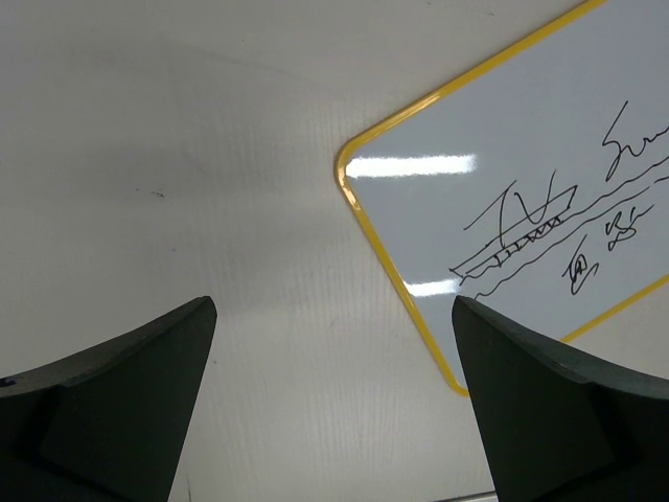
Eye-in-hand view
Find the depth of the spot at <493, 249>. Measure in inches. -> Approx. 11.1 in
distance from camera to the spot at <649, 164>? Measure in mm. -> Approx. 283 mm
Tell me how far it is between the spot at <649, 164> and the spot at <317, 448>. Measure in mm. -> Approx. 312 mm
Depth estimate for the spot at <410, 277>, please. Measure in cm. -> Approx. 27.7 cm
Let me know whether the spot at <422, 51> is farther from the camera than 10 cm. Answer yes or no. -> Yes
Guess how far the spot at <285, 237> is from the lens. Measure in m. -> Approx. 0.257 m
